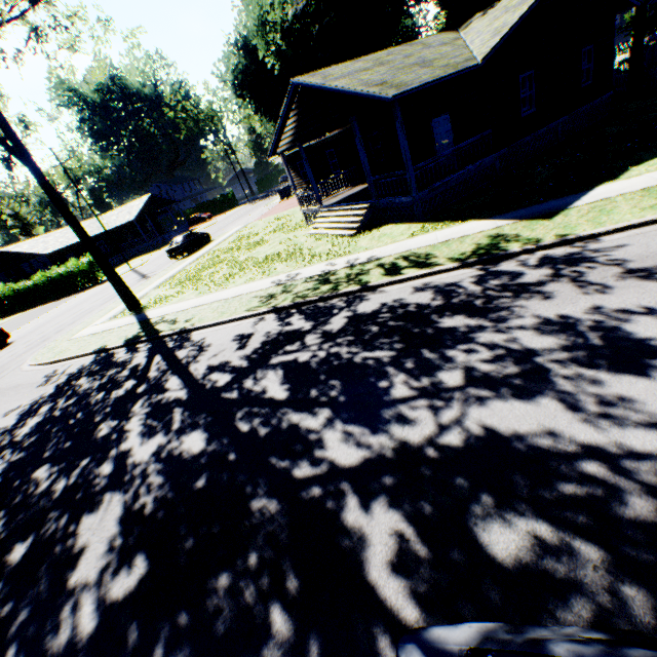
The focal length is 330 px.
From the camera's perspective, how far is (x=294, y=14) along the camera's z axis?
22.0 m

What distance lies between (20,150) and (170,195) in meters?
72.6

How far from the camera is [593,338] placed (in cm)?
509

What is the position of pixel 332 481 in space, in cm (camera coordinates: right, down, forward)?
(5, 212, 454)

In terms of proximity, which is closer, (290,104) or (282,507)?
(282,507)

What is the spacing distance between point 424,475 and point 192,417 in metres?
5.07

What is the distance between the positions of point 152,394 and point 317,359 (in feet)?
15.5

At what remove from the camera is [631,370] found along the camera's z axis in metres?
4.41

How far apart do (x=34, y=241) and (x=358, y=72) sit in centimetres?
4710

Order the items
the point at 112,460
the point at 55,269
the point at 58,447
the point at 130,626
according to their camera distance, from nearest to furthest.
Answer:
the point at 130,626
the point at 112,460
the point at 58,447
the point at 55,269

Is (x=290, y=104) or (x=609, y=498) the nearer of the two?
(x=609, y=498)

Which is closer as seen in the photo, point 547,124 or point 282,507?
point 282,507

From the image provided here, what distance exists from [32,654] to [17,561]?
6.53 feet

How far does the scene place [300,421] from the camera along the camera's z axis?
5.78 m

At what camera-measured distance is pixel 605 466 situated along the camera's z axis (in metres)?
3.54

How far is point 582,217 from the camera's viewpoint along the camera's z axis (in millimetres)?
8516

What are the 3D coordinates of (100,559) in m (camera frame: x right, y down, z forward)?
(-3.31, 3.35, 4.76)

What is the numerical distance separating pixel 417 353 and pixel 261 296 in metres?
7.37

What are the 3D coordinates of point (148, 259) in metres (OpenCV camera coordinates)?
(-20.29, -7.80, 37.00)

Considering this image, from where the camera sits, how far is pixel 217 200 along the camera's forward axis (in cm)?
6150

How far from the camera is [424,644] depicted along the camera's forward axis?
2018 millimetres

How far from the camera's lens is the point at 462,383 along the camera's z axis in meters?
5.24

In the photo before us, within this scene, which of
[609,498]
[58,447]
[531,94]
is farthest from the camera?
[531,94]
